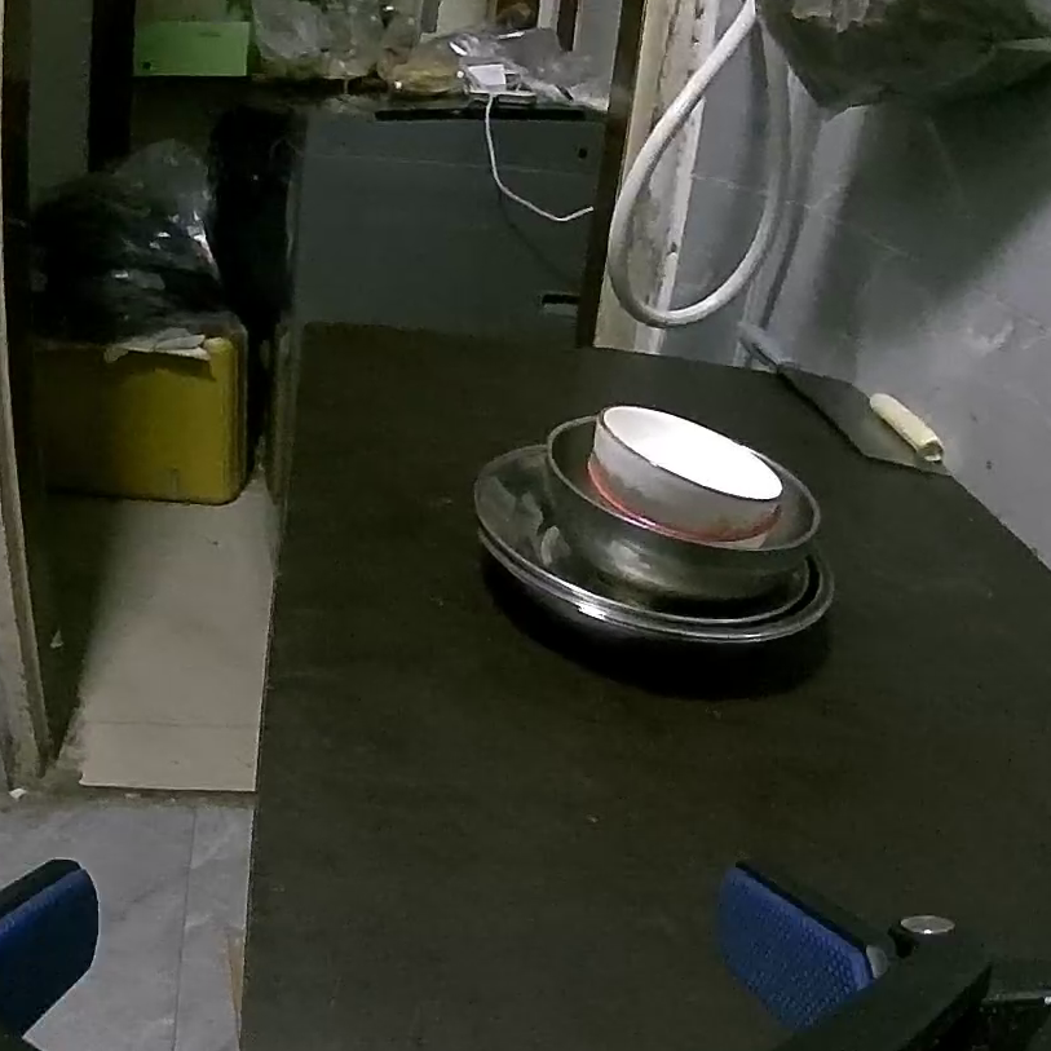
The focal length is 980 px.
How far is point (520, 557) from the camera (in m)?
0.389
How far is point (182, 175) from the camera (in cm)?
177.3
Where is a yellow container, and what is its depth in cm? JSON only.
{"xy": [127, 424], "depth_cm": 184.0}
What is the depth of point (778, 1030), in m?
0.247
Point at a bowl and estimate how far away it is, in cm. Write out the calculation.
Pixel: (658, 466)
Edges: (594, 438), (776, 518)
Size in the image = sqrt((776 - 594)^2 + (518 - 438)^2) = 199 px
Actual size: about 8.4 cm
Depth = focal length * actual size / size in the image = 980 * 8.4 / 199 = 41.4 cm
